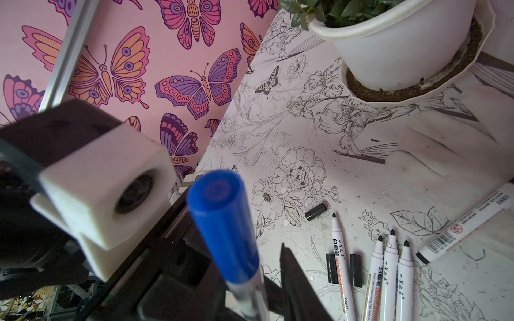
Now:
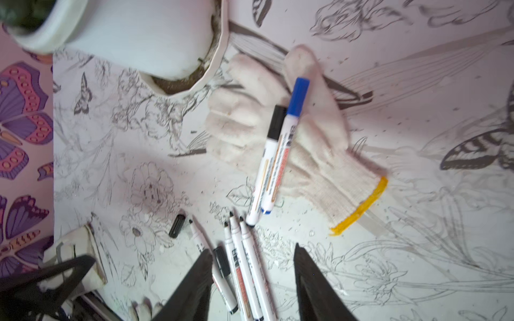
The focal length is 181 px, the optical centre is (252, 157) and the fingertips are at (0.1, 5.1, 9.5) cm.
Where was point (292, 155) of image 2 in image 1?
out of view
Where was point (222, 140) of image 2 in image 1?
[418, 160]
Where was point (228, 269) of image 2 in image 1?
[360, 282]
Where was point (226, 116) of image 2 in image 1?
[434, 139]
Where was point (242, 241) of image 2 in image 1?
[397, 265]
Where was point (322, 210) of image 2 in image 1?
out of view
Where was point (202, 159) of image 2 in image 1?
[373, 167]
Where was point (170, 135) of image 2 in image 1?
[343, 134]
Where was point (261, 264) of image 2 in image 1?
[413, 303]
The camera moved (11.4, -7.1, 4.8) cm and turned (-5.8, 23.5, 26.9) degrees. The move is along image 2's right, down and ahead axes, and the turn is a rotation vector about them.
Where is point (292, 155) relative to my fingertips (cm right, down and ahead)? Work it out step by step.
Match in image 1: out of view, so can't triangulate
Depth by eye ≈ 19.6 cm
Right of the camera = (x − centre x) × depth / focal length = (292 − 252) × 19.6 / 181 = 4.3 cm
Down from the camera = (y − centre y) × depth / focal length = (155 − 157) × 19.6 / 181 = -0.2 cm
From the fingertips = (right, down, depth) − fingertips = (4.3, -0.2, 19.6) − (0.1, 5.1, 9.5) = (4.2, -5.3, 10.1) cm
Between the fingers? no
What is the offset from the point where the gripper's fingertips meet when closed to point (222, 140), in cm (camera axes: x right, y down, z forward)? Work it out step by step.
Match in image 1: (418, 160)
Lens distortion: small
With the camera's turn undone = (418, 160) rotated by (5.8, -23.5, -26.9) degrees = (302, 98)
Parallax in x = 302 − 222 = 80 px
Pixels from centre = 302 − 252 = 50 px
Depth = (focal length × move right − pixels from centre × move ahead) / parallax = (181 × 11.4 − 50 × 4.8) / 80 = (2063.4 − 240) / 80 = 1823.4 / 80 = 22.8 cm
Right of the camera = (x − centre x) × depth / focal length = (222 − 252) × 22.8 / 181 = -3.8 cm
Down from the camera = (y − centre y) × depth / focal length = (140 − 157) × 22.8 / 181 = -2.1 cm
From the fingertips = (right, down, depth) − fingertips = (-3.8, -2.1, 22.8) − (0.1, 5.1, 9.5) = (-3.9, -7.2, 13.3) cm
Between the fingers? no
